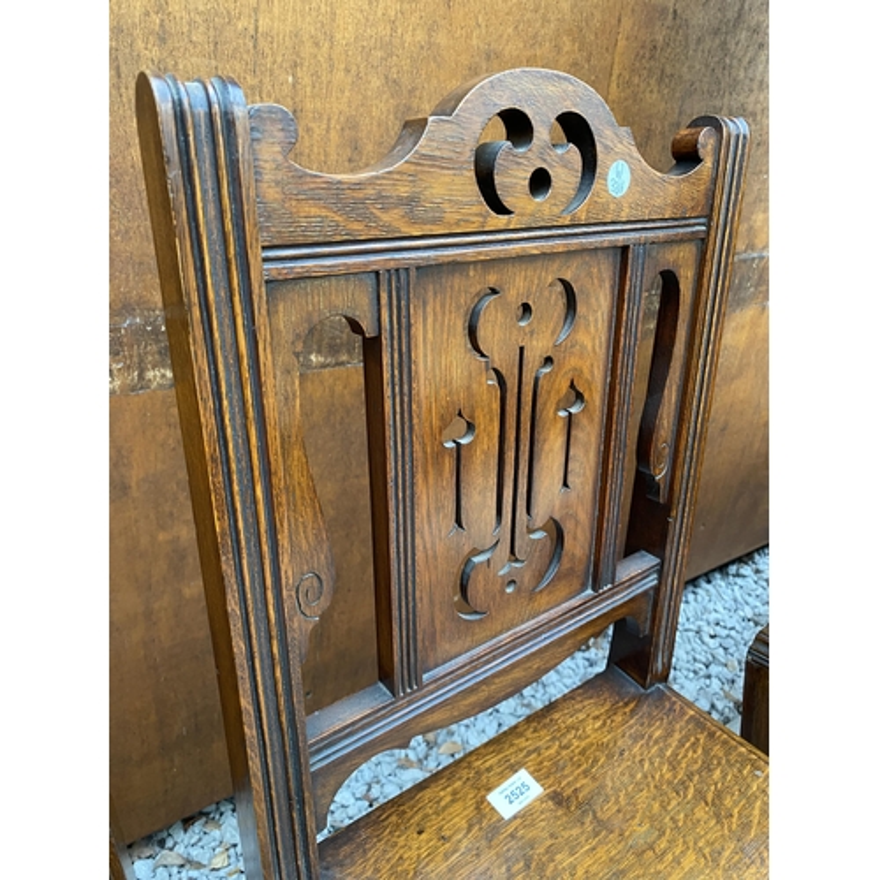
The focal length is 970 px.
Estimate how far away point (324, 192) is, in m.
0.70
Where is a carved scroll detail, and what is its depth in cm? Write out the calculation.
Position in the image: (518, 440)
Edges: (486, 613), (532, 296)
Size in the image = sqrt((532 - 486)^2 + (613 - 296)^2) = 320 px
Real size ≈ 29.0 cm
Depth = focal length * real size / size in the image = 970 * 29.0 / 320 = 87.9 cm
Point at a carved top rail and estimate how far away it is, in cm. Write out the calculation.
Position in the image: (479, 169)
Edges: (257, 185), (711, 154)
Size in the image = sqrt((711 - 257)^2 + (185 - 154)^2) = 455 px
Real size ≈ 35.7 cm
Depth = focal length * real size / size in the image = 970 * 35.7 / 455 = 76.1 cm
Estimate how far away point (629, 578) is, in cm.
103.1
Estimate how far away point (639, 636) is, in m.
1.09
